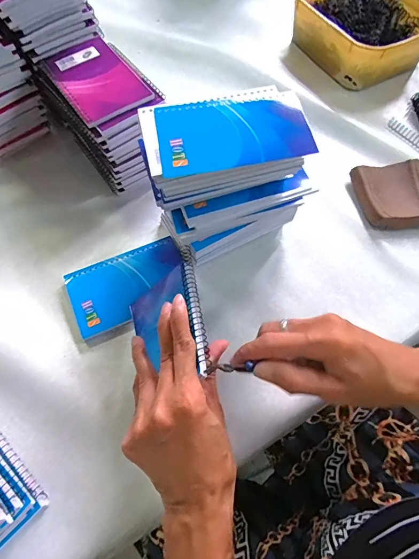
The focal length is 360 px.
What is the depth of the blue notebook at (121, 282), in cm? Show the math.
Edge pixels: (69, 301), (180, 260)
Real size ≈ 13.2 cm
Apparent size = sqrt((180 - 69)^2 + (301 - 260)^2) = 118 px
Depth = focal length * real size / apparent size = 360 * 13.2 / 118 = 40.3 cm
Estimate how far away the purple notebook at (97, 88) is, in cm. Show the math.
Edge pixels: (39, 65), (155, 94)
Real size ≈ 13.5 cm
Apparent size = sqrt((155 - 39)^2 + (94 - 65)^2) = 120 px
Depth = focal length * real size / apparent size = 360 * 13.5 / 120 = 40.5 cm
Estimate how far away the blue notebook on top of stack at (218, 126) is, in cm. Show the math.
Edge pixels: (145, 148), (306, 119)
Real size ≈ 14.2 cm
Apparent size = sqrt((306 - 145)^2 + (148 - 119)^2) = 164 px
Depth = focal length * real size / apparent size = 360 * 14.2 / 164 = 31.2 cm
